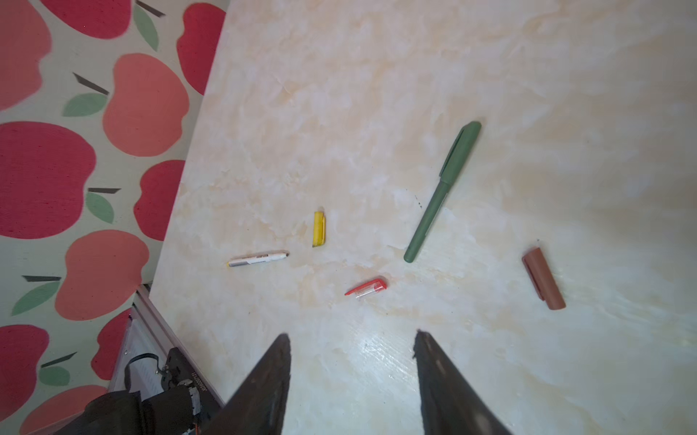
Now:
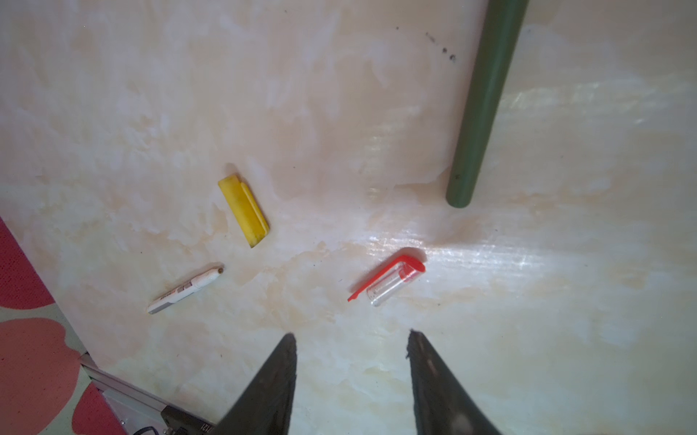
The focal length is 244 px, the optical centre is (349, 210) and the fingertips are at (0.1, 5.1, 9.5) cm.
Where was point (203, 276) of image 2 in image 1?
[276, 254]
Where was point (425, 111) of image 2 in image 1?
[407, 220]
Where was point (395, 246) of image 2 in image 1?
[377, 273]
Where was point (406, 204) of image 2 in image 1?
[389, 255]
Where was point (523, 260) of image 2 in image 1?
[429, 300]
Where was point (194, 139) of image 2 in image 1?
[313, 190]
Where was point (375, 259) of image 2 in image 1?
[365, 277]
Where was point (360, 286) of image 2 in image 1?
[353, 290]
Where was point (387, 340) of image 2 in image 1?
[354, 330]
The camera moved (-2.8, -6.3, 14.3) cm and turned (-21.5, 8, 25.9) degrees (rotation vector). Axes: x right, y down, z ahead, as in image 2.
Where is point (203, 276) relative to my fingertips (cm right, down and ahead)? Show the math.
Match in image 1: (276, 254)
Lens distortion: small
Without the rotation = (276, 254) rotated by (21.5, -8, -25.9) degrees = (247, 201)
Parallax in y = 201 − 276 = -75 px
Pixels from centre = 201 − 210 = -9 px
Depth = (focal length × move down − pixels from centre × move ahead) / parallax = (244 × (-6.3) − (-9) × 14.3) / (-75) = (-1537.2 − (-128.7)) / (-75) = -1408.5 / (-75) = 18.8 cm
Right of the camera ≈ -11.3 cm
Down from the camera ≈ 4.8 cm
Offset = (right, down, depth) − fingertips = (-11.3, 4.8, 18.8) − (0.1, 5.1, 9.5) = (-11.4, -0.3, 9.3) cm
Between the fingers? no
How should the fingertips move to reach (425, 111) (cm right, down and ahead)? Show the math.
Match in image 1: (407, 220)
Lens distortion: small
Without the rotation = (407, 220) rotated by (21.5, -8, -25.9) degrees = (353, 108)
Parallax in x = 353 − 425 = -72 px
Pixels from centre = 353 − 349 = 4 px
Depth = (focal length × move right − pixels from centre × move ahead) / parallax = (244 × (-2.8) − 4 × 14.3) / (-72) = (-683.2 − 57.2) / (-72) = -740.4 / (-72) = 10.3 cm
Right of the camera ≈ 3.2 cm
Down from the camera ≈ -3.9 cm
Offset = (right, down, depth) − fingertips = (3.2, -3.9, 10.3) − (0.1, 5.1, 9.5) = (3.1, -9.0, 0.8) cm
Between the fingers? no
